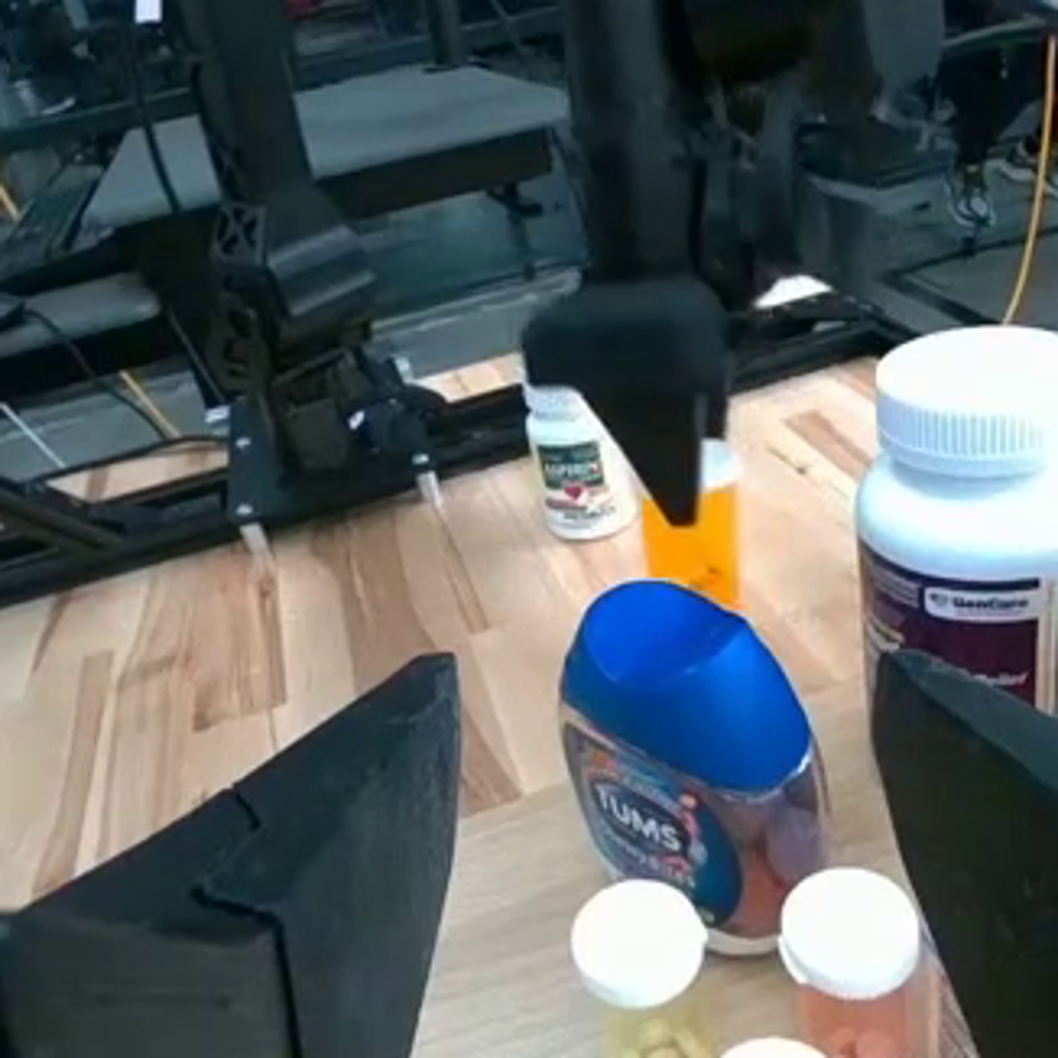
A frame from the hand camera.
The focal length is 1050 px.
Scanning upward from the bottom edge of the image, which of the white cap @ <988, 387> or the blue-capped bottle @ <689, 744> do you hit first?
Options: the white cap | the blue-capped bottle
the blue-capped bottle
If you rotated the image a full 360 degrees, which side of the blue-capped bottle @ <689, 744> would the white cap @ <988, 387> be on, left or right?
Options: left | right
right
If a laser pointer's dot moved from the white bottle @ <988, 507> to the blue-capped bottle @ <689, 744> on a screen displaying this picture, would it travel left or right?
Options: right | left
left
Starting from the centre of the picture, which direction leads toward the white cap @ <988, 387>, right or left?
Options: right | left
right
